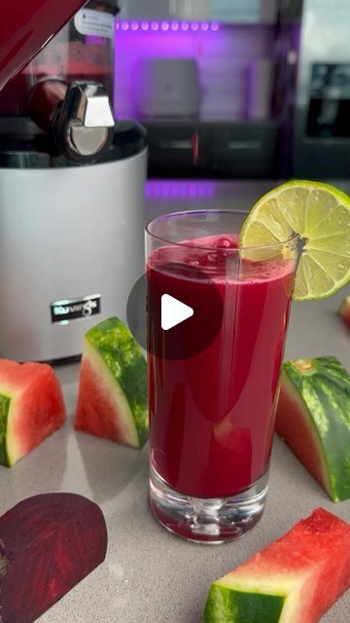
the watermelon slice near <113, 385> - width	1.4 in
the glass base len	2.1 in
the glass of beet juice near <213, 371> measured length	6.1 in
